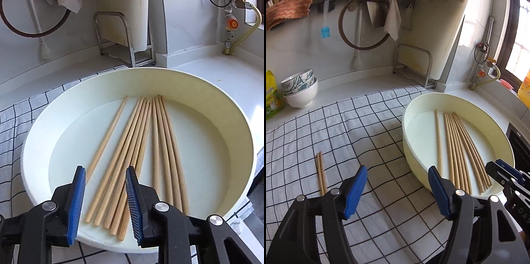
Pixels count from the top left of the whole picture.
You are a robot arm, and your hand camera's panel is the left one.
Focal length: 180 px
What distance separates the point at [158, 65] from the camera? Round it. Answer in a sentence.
The point at [158, 65] sits 19 inches from the camera.
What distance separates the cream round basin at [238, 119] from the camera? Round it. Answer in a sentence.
The cream round basin at [238, 119] sits 8 inches from the camera.
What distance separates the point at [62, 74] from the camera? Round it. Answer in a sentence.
The point at [62, 74] sits 21 inches from the camera.
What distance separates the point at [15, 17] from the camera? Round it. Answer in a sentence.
The point at [15, 17] sits 15 inches from the camera.
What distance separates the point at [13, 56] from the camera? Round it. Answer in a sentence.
The point at [13, 56] sits 18 inches from the camera.
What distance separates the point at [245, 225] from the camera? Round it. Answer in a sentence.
The point at [245, 225] sits 7 inches from the camera.
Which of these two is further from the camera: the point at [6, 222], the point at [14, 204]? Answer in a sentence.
When the point at [6, 222] and the point at [14, 204] are compared by camera distance, the farther is the point at [14, 204].
